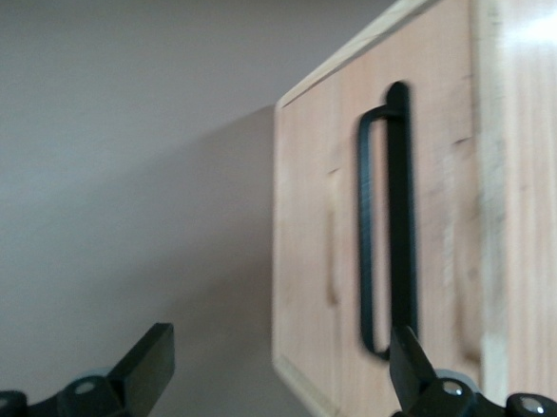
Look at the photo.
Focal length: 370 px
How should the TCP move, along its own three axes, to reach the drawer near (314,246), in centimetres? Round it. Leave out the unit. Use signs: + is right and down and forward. 2, 3, 18
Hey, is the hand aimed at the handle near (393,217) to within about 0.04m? No
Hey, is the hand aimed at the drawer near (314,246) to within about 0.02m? No
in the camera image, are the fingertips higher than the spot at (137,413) Yes
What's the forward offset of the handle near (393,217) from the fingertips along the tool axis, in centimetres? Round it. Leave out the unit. 6
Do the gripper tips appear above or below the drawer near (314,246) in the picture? Below
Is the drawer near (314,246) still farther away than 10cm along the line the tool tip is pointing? Yes
